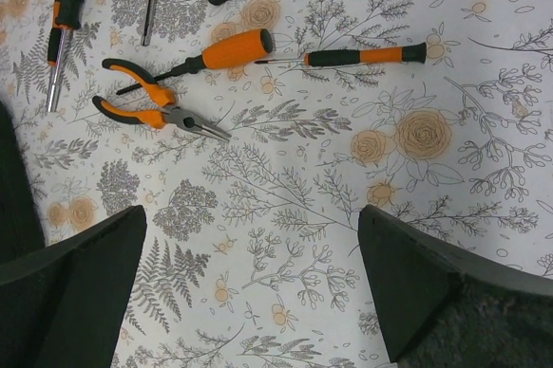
Should an alarm that triggers when the pliers at (149, 115) is left of the gripper in the camera view stay silent? Answer: no
Suppose the image is a map with north at the bottom. Is the pliers at (149, 115) north of the orange-handled screwdriver at (225, 51)? Answer: yes
